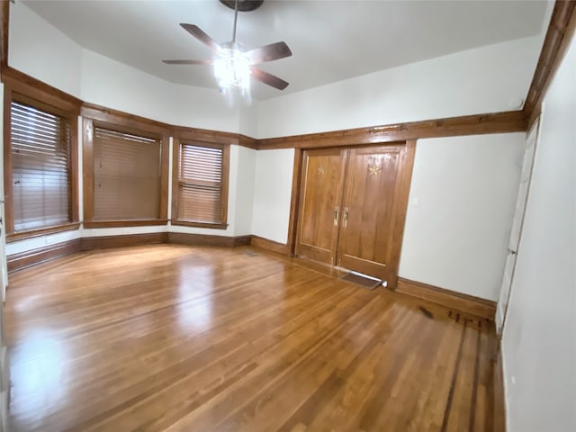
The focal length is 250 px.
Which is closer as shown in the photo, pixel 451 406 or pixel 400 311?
pixel 451 406

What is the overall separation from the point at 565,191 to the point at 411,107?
265cm

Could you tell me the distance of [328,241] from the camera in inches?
167

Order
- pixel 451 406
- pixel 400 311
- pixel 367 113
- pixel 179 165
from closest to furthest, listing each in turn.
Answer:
1. pixel 451 406
2. pixel 400 311
3. pixel 367 113
4. pixel 179 165

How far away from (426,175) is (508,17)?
1.61 meters

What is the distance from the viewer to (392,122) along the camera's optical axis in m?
3.42

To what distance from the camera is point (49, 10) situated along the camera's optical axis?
2783 mm

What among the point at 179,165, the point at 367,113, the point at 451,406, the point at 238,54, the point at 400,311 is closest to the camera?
the point at 451,406

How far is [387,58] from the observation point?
3.23 m

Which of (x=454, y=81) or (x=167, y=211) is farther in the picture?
(x=167, y=211)

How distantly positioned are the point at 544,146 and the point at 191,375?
2.78 metres

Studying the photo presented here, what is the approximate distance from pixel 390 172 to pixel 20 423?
399 cm

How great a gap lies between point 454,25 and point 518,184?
5.79ft

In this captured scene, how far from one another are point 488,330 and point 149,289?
3651mm

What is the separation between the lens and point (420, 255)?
10.4 feet

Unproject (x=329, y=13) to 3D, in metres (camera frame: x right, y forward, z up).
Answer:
(0.42, 2.48, 2.04)

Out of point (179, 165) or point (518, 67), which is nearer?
point (518, 67)

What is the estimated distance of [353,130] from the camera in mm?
3795

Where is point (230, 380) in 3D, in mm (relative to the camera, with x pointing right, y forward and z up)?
(-377, 1626, -1085)

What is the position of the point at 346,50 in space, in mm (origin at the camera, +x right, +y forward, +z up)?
(748, 3125, 2096)

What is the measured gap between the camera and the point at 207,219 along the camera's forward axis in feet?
16.4

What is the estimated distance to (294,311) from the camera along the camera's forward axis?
8.50 feet

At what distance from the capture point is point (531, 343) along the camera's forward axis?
1171 millimetres
